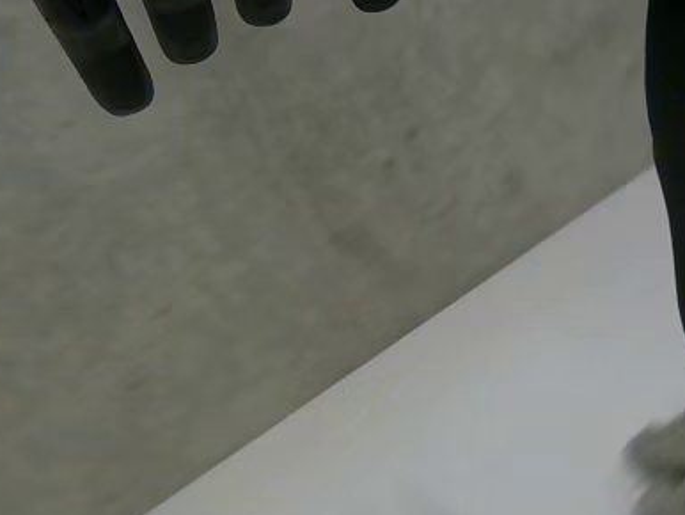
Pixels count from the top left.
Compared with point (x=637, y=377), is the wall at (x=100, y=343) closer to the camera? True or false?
false
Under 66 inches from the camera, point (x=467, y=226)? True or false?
true
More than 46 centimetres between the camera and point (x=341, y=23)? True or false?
true
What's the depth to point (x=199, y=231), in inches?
Depth: 25.0 inches.
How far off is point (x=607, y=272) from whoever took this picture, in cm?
Around 54.0 centimetres.
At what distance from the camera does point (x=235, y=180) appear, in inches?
Approximately 25.3 inches.
